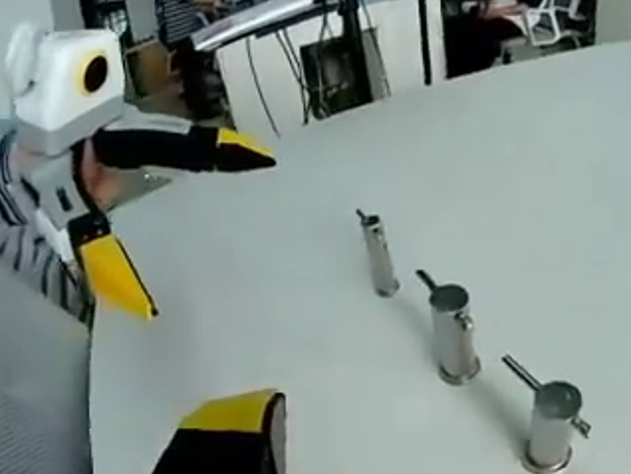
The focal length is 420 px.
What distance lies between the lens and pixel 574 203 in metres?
0.316

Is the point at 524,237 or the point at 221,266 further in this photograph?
the point at 221,266

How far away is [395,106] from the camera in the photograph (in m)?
0.595

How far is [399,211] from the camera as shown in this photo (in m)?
0.377

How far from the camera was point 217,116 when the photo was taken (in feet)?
11.678

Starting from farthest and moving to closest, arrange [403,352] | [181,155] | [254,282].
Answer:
[254,282] > [181,155] > [403,352]

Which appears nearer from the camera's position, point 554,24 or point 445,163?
point 445,163

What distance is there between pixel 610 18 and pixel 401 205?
334.4 cm

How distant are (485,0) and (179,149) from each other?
7.759 ft

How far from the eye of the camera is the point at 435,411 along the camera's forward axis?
0.707ft

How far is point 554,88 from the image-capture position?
0.534 meters

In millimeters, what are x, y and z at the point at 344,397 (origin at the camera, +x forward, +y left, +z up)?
(242, -13, -97)

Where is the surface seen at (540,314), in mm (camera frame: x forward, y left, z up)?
(242, -143, -53)

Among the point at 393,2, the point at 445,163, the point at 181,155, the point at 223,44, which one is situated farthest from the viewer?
the point at 393,2

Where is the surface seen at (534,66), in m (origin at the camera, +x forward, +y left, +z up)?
(0.629, -0.375, 0.310)

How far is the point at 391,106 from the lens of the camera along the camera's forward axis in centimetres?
59.8

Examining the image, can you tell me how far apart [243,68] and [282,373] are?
1.961 metres

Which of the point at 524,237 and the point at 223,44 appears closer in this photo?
the point at 524,237

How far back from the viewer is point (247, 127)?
2133 mm

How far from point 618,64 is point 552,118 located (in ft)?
1.082

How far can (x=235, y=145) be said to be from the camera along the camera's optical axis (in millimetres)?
294

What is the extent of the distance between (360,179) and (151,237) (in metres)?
0.252

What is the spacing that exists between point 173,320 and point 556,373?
295 mm
